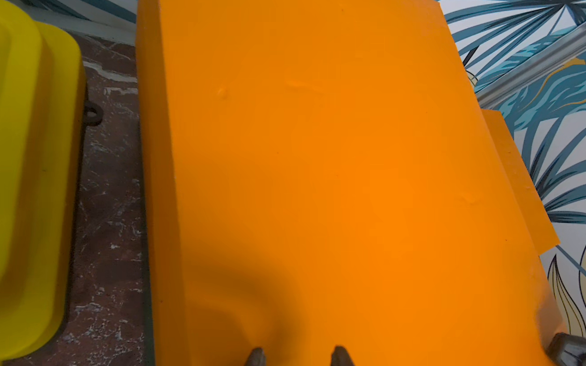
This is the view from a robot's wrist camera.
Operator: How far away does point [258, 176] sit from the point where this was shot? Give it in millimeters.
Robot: 125
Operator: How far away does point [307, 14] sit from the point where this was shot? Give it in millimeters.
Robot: 180
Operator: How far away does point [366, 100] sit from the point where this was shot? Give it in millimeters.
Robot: 180
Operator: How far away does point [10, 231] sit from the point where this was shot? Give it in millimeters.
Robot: 126
